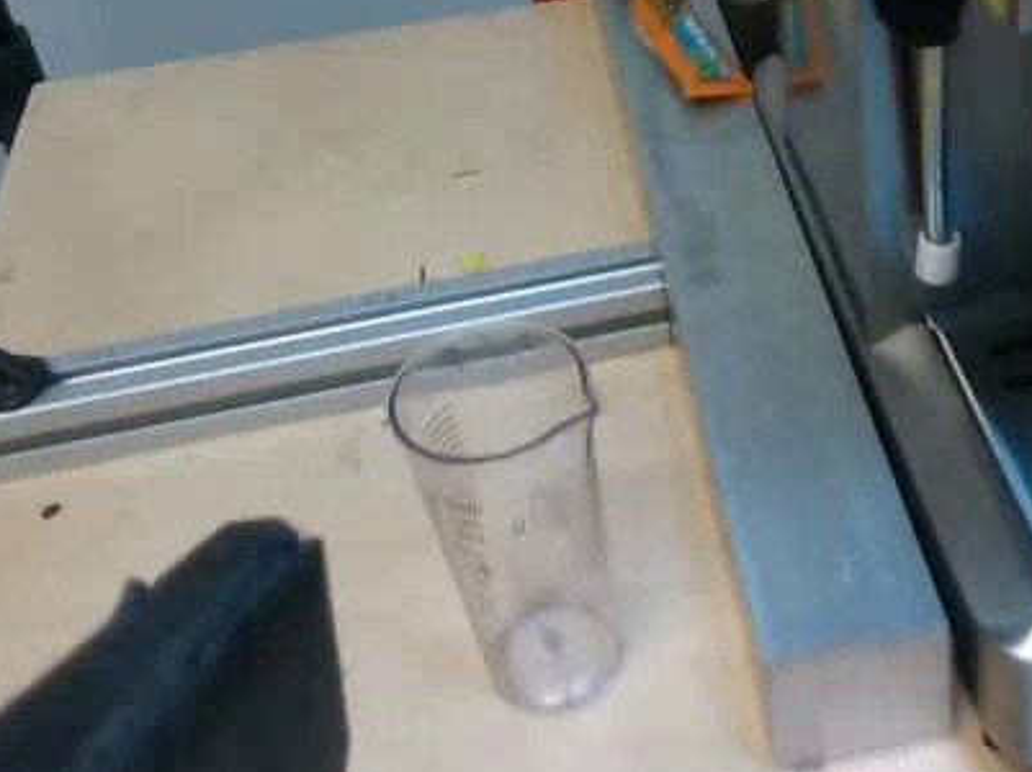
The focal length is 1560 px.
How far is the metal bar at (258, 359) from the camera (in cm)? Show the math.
Actual size ≈ 3.6 cm
Opposite edges: (251, 324), (271, 422)
Size in pixels = √((271 − 251)² + (422 − 324)²) = 100 px
Depth = focal length × actual size ÷ size in pixels = 1560 × 3.6 ÷ 100 = 56.2 cm
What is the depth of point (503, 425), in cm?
43.3
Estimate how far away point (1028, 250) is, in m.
0.48
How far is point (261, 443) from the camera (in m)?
0.56
